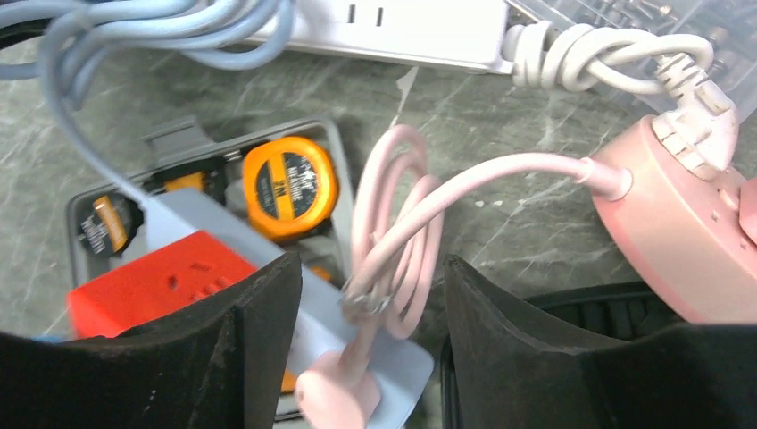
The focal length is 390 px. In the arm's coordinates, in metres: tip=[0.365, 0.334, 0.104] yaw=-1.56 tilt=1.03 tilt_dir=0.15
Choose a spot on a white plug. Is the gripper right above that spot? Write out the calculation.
White plug: at (706, 107)
Spot straight below the gripper: (370, 261)
Gap right in the image ≈ 0.126 m
Gap up in the image ≈ 0.057 m
Image right, in the arm's axes = (cos(yaw), sin(yaw)) = (cos(-1.56), sin(-1.56)) = (0.011, -1.000)
Image up, in the arm's axes = (-sin(yaw), cos(yaw)) = (1.000, 0.011)
Move = gap right × image right + gap up × image up = 0.126 × (0.011, -1.000) + 0.057 × (1.000, 0.011) = (0.058, -0.125) m
Target = tip + move = (0.365, 0.334) + (0.058, -0.125) = (0.423, 0.209) m
Distance to move = √(0.058² + (-0.125)²) = 0.138 m
Lined up (within 0.02 m)? 0.138 ≥ 0.02, so no
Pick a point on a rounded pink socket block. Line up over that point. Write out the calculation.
Rounded pink socket block: at (664, 233)
Spot straight below the gripper: (370, 261)
Gap right in the image ≈ 0.104 m
Gap up in the image ≈ 0.009 m
Image right, in the arm's axes = (cos(yaw), sin(yaw)) = (cos(-1.56), sin(-1.56)) = (0.011, -1.000)
Image up, in the arm's axes = (-sin(yaw), cos(yaw)) = (1.000, 0.011)
Move = gap right × image right + gap up × image up = 0.104 × (0.011, -1.000) + 0.009 × (1.000, 0.011) = (0.010, -0.104) m
Target = tip + move = (0.365, 0.334) + (0.010, -0.104) = (0.375, 0.230) m
Distance to move = √(0.010² + (-0.104)²) = 0.104 m
Lined up before moving (within 0.02 m)? 0.104 ≥ 0.02, so no
